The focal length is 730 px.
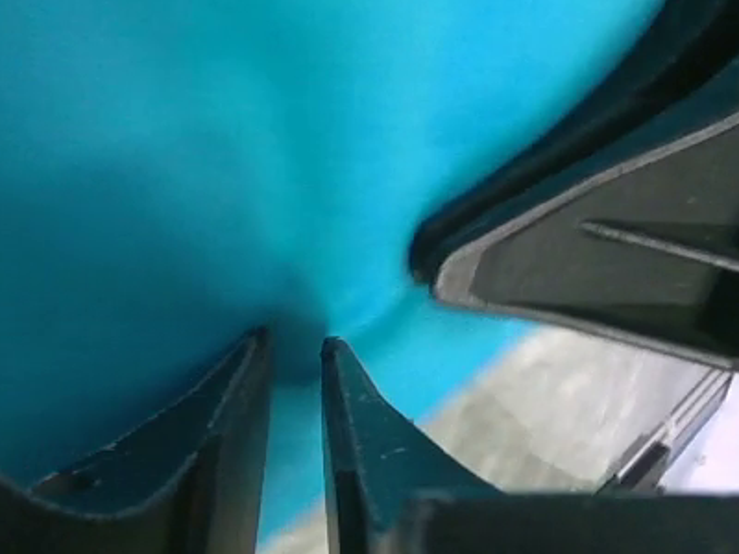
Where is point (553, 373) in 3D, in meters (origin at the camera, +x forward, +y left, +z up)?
(0.330, -0.082, -0.043)

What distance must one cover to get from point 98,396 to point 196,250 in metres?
0.031

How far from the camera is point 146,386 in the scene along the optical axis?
0.433 ft

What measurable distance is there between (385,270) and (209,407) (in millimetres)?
74

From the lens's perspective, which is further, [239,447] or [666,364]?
[666,364]

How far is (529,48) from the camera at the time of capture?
0.543 ft

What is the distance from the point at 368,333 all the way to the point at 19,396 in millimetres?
84

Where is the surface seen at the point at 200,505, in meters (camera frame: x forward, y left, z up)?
(0.073, 0.017, -0.023)

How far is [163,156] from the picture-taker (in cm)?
11.4

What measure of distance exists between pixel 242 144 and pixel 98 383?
48mm

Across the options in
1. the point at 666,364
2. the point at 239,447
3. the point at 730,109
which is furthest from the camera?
the point at 666,364

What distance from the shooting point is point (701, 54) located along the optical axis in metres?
0.175

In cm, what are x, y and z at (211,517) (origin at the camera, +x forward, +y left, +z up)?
(7.8, 1.7, -2.6)

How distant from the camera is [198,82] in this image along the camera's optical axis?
0.113 metres

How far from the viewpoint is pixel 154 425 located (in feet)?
0.308

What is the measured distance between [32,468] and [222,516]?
0.053 m

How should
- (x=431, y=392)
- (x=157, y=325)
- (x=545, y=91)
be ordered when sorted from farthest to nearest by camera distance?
(x=431, y=392), (x=545, y=91), (x=157, y=325)

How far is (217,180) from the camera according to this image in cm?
12.4

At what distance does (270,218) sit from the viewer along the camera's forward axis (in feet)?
0.449

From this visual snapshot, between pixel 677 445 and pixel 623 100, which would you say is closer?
pixel 623 100

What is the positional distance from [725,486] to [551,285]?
707 mm

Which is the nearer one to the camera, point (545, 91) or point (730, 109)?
point (730, 109)

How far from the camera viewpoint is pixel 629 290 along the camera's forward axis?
6.66 inches
